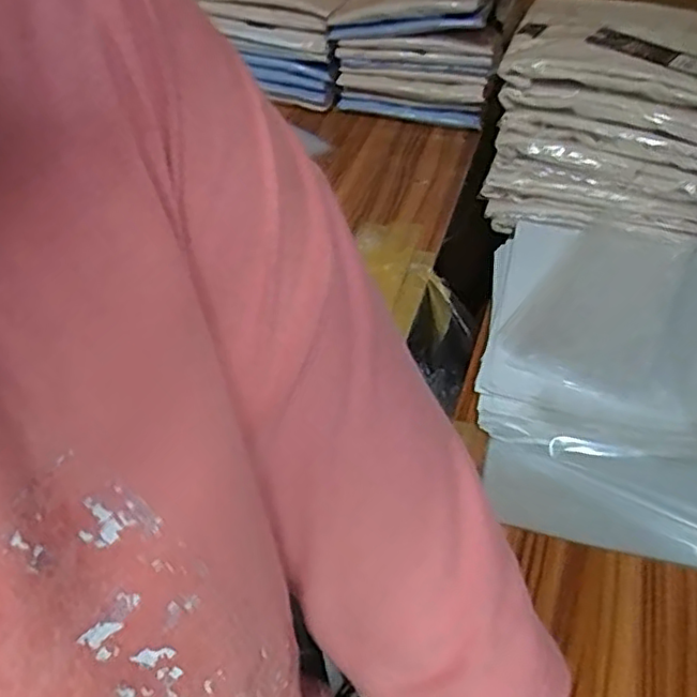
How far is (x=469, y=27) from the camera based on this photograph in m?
0.84

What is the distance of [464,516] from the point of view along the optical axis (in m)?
0.24

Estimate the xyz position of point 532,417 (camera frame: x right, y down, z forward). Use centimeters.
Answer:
(15.7, 5.8, 56.8)

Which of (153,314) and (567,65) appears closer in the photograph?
(153,314)

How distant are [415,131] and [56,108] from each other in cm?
89.5

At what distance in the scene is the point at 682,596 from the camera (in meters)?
0.46

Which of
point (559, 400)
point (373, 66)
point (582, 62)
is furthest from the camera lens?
point (373, 66)

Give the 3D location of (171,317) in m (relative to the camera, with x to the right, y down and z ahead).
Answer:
(-0.044, -0.008, 0.168)

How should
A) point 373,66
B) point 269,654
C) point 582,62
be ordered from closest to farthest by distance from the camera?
1. point 269,654
2. point 582,62
3. point 373,66

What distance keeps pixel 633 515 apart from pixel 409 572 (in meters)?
0.36

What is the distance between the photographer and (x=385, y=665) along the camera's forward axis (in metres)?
0.26

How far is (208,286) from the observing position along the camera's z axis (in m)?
0.17

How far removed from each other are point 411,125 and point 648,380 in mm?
574

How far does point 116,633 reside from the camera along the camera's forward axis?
0.544 ft

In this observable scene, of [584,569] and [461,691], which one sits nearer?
[461,691]

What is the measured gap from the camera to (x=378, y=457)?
22.4 cm

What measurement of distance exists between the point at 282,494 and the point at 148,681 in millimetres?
62

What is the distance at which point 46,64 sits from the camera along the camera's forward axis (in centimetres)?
15.0

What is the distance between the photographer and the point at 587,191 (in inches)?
28.11

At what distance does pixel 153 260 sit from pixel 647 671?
440 mm

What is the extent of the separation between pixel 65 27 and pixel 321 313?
0.319ft

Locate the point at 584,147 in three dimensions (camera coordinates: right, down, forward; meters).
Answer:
(0.241, -0.206, 0.681)

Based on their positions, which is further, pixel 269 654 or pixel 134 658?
pixel 269 654
